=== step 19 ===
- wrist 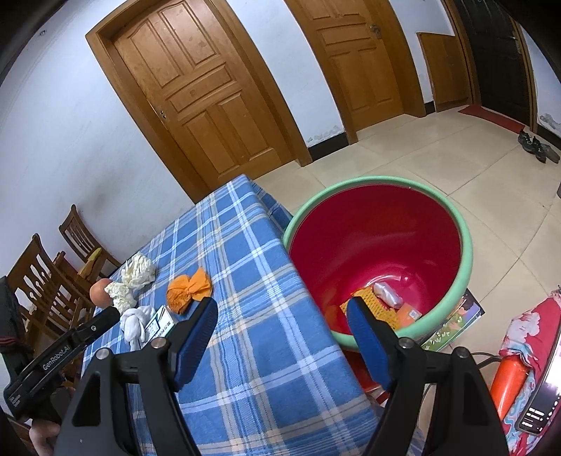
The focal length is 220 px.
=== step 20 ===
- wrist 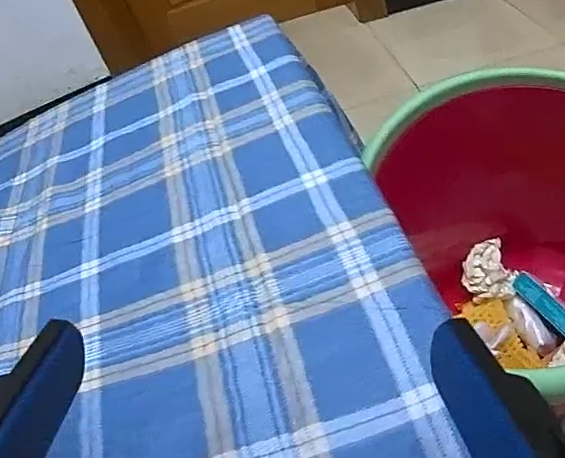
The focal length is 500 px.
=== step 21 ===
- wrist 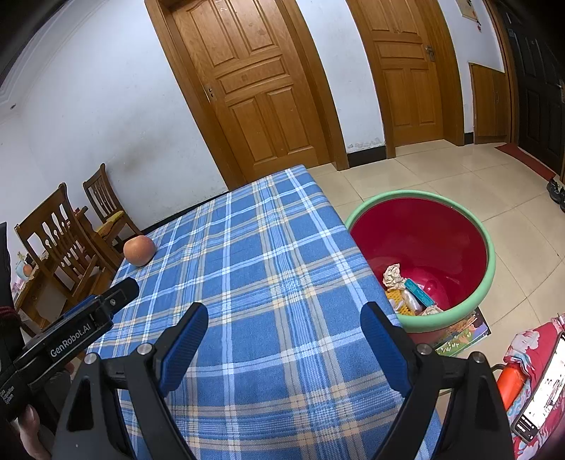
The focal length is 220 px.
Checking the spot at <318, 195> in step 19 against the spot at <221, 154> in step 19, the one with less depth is the spot at <318, 195> in step 19.
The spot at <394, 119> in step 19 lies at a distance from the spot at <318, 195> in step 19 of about 2039 millimetres.
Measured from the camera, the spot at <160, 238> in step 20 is 303 millimetres away.
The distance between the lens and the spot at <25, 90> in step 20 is 1584 millimetres.
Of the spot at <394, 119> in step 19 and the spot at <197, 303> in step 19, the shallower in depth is the spot at <197, 303> in step 19.
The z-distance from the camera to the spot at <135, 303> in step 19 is 307 millimetres.
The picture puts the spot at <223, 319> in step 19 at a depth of 218 millimetres.
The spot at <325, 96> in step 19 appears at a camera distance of 1292 millimetres.
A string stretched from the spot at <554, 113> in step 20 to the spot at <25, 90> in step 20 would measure 1738 millimetres.
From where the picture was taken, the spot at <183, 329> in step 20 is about 252 millimetres away.
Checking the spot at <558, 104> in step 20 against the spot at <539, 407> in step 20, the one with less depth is the spot at <539, 407> in step 20.
